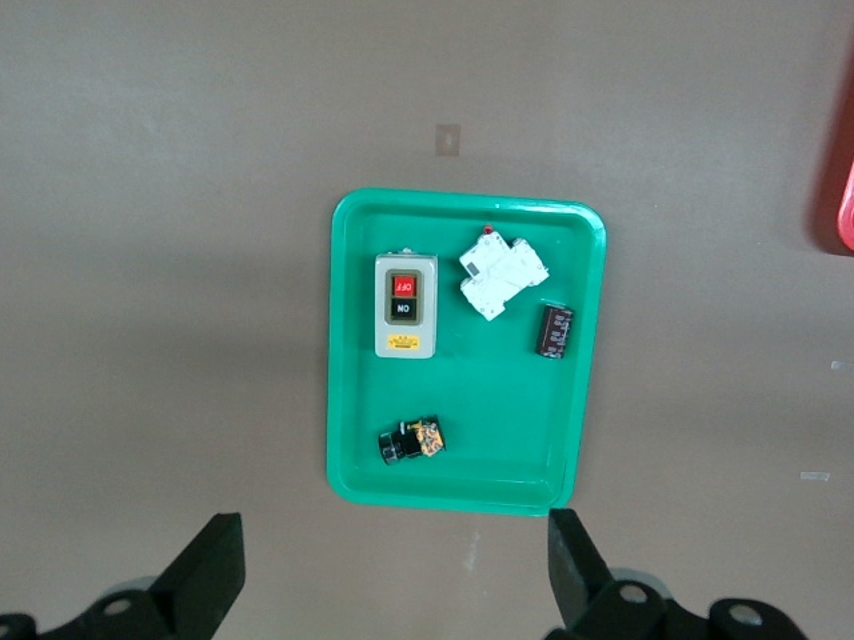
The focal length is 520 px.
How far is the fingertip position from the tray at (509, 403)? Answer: 39.4 cm
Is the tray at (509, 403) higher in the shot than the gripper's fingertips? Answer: yes
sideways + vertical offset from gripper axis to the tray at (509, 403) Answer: right 9.2 cm; down 5.3 cm
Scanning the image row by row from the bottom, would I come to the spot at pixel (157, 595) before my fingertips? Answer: yes
